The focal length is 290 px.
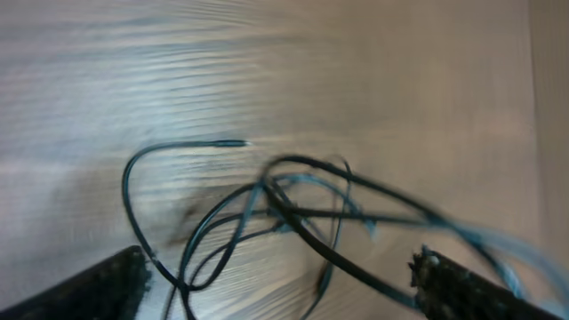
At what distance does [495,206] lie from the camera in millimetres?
545

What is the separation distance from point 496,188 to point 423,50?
0.310m

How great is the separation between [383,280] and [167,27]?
0.407 meters

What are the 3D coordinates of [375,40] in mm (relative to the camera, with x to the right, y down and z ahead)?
(125, -166, 399)

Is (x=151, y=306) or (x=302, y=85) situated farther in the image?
(x=302, y=85)

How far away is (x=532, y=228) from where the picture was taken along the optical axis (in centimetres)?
61.5

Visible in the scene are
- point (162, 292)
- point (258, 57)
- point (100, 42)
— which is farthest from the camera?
point (258, 57)

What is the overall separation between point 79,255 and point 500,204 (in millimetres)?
670

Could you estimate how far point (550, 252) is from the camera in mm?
639

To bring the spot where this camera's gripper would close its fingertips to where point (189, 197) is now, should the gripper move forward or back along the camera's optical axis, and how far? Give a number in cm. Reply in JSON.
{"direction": "forward", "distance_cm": 18.3}

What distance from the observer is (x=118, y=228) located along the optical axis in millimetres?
250

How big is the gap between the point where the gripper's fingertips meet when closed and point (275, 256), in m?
0.239

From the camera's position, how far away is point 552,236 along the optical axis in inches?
24.87

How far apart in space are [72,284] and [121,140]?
212 millimetres

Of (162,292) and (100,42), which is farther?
(162,292)

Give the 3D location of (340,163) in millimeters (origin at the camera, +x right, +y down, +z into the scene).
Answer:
(70, 3, 367)

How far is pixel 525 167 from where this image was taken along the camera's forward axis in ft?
1.983

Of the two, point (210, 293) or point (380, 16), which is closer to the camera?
point (210, 293)

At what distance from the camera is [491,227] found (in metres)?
0.538

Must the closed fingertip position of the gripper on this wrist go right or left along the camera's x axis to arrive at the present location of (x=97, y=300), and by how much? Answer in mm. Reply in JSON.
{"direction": "left", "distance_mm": 45}

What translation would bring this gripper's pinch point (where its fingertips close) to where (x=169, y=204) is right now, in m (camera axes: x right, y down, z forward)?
(-0.108, 0.007, 0.175)

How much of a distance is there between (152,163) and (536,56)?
2.577ft

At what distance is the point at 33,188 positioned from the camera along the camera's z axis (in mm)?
222

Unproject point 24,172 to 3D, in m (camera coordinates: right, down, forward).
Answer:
(-0.201, 0.009, 0.220)

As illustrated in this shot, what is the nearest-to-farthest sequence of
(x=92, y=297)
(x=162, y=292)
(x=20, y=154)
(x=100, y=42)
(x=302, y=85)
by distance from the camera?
(x=92, y=297), (x=20, y=154), (x=100, y=42), (x=162, y=292), (x=302, y=85)

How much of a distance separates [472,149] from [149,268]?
533 mm

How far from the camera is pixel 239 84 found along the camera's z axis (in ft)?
0.995
